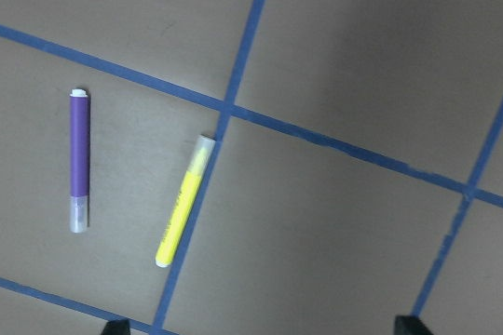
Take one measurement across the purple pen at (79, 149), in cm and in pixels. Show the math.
True size: about 12.6 cm
Opposite edges: (79, 88), (79, 232)
Size in pixels = 232 - 88 = 144 px
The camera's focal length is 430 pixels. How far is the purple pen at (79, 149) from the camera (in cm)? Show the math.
Depth = focal length * true size / size in pixels = 430 * 12.6 / 144 = 37.6 cm
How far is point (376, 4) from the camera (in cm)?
33.9
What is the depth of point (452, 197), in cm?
37.5
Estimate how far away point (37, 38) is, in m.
0.347
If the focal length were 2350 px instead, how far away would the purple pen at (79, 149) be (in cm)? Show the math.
Depth = focal length * true size / size in pixels = 2350 * 12.6 / 144 = 205.6 cm
